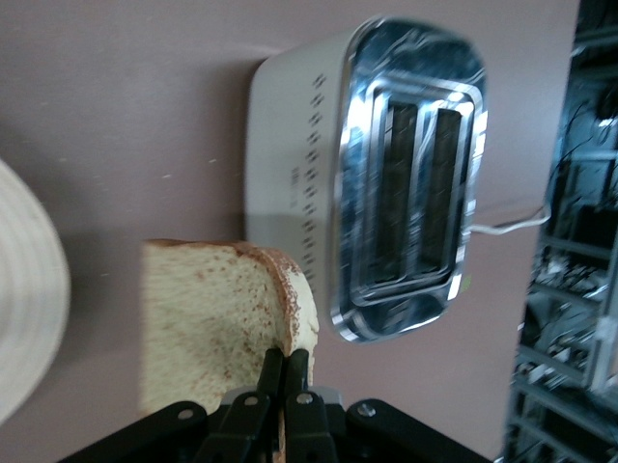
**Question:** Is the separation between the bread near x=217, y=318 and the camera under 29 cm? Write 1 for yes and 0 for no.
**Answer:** 1

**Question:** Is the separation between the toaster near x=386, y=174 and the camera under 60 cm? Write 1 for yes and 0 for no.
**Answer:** 1

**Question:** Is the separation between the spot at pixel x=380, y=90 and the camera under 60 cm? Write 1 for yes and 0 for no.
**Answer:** 1

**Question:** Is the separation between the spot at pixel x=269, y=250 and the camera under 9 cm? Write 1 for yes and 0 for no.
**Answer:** 0

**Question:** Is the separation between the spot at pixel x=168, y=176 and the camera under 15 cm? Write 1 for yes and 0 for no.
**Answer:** 0

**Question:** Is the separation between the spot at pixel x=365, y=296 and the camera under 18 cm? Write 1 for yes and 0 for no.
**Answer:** 0

